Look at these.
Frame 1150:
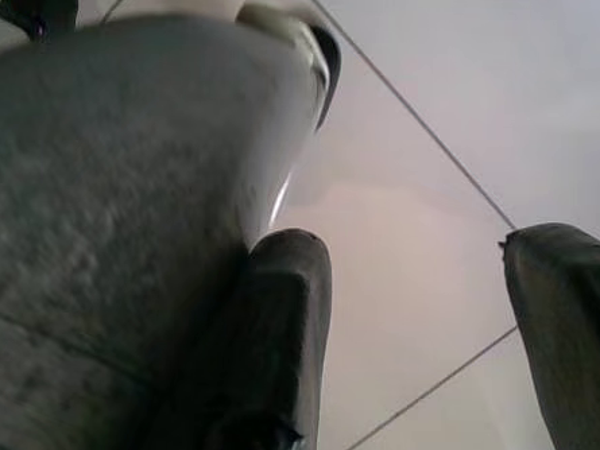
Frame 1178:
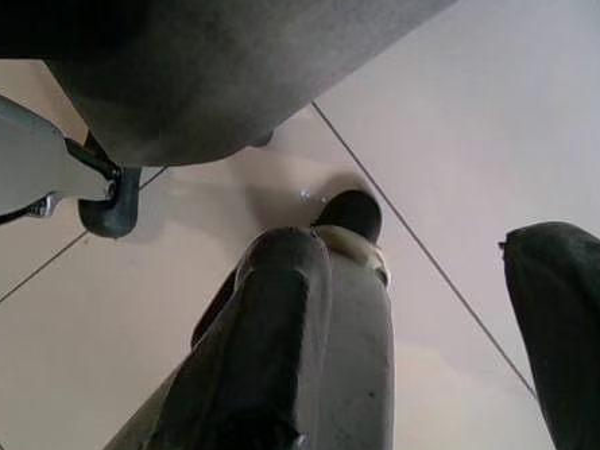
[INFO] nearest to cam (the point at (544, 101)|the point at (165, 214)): The point at (544, 101).
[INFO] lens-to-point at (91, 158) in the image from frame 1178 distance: 60.3 cm.
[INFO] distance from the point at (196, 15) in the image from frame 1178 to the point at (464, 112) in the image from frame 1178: 37.6 cm.
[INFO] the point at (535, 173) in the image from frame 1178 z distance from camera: 57.3 cm.
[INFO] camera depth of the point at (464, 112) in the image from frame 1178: 56.9 cm.
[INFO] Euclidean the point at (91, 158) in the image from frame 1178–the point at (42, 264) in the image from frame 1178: 19.5 cm.
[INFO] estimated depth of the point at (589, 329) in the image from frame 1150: 6.8 cm.
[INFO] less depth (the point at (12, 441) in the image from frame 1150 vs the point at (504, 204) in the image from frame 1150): The point at (12, 441) in the image from frame 1150.
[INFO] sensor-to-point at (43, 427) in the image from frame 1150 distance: 7.6 cm.
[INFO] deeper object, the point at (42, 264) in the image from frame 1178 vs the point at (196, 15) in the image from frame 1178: The point at (42, 264) in the image from frame 1178.
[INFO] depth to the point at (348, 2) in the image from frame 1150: 53.2 cm.
